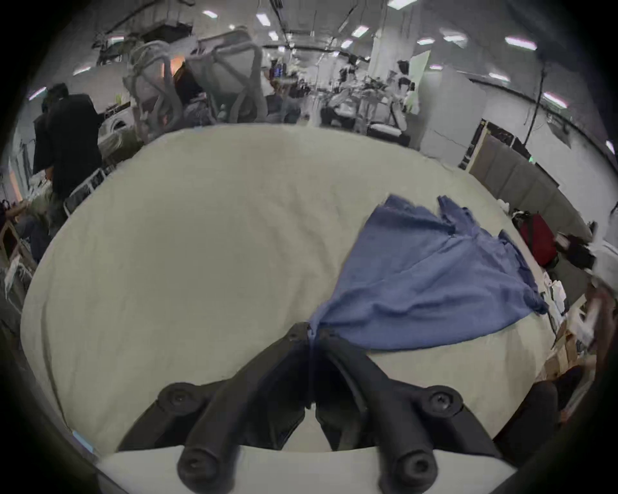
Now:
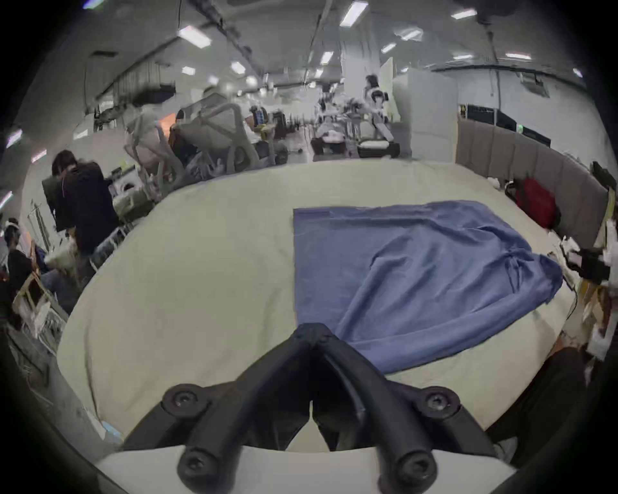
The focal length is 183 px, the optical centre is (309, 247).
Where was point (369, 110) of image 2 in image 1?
[391, 94]
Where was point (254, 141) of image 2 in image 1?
[267, 93]
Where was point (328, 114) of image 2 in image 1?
[346, 86]
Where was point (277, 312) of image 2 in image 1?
[300, 318]
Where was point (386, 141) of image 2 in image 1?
[399, 129]
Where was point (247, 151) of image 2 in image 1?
[256, 103]
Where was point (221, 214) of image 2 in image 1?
[221, 164]
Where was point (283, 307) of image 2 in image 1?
[307, 312]
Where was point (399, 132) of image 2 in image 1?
[414, 125]
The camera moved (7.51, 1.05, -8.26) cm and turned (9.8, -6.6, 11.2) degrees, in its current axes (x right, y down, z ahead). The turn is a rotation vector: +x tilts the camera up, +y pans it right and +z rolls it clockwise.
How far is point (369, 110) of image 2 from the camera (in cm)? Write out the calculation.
Match in image 1: (391, 94)
Lens distortion: too large to triangulate
Depth ≈ 219.9 cm
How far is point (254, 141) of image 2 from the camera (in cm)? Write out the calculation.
Match in image 1: (267, 93)
Lens distortion: too large to triangulate
Depth ≈ 120.9 cm
